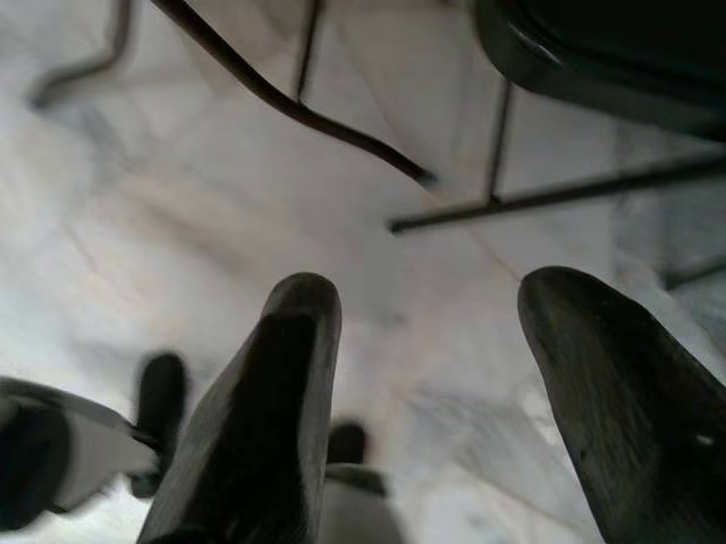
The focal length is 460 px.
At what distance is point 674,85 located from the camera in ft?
1.109

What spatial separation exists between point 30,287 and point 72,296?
6.4cm

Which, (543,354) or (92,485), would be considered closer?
(543,354)

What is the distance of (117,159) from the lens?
2.327 ft

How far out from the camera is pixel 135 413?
640 millimetres

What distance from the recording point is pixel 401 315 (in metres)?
0.677

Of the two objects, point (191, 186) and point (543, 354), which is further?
point (191, 186)

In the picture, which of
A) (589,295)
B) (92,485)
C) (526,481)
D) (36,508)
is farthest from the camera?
(526,481)

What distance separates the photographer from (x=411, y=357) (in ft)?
2.190

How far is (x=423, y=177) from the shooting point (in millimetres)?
690

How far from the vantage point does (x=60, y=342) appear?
660mm

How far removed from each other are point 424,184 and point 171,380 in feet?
1.535

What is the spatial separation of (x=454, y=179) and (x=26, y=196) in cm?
65.7

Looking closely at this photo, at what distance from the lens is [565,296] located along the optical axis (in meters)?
0.086

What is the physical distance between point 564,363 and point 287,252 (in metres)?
0.626

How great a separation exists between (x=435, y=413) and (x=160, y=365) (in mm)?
394

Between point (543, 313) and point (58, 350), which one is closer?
point (543, 313)

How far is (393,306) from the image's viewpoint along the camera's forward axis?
0.678 m

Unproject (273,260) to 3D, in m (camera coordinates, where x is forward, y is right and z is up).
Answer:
(0.685, -0.135, 0.010)

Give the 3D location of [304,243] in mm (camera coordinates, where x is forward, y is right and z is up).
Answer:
(691, -90, 36)

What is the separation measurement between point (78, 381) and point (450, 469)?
21.39 inches

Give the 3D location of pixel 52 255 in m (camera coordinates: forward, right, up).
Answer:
(0.680, -0.465, 0.017)

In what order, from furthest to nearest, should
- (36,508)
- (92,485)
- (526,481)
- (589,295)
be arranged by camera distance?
(526,481)
(92,485)
(36,508)
(589,295)
